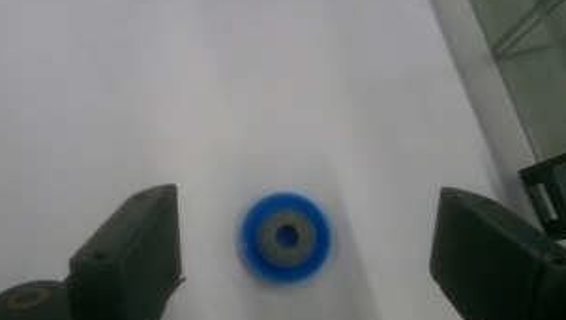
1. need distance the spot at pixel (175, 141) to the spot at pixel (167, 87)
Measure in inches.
Approx. 0.8 in
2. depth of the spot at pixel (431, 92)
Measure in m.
Approx. 0.157 m
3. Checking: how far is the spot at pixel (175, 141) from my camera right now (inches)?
Approx. 5.6 in
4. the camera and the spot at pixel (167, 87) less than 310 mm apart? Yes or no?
Yes
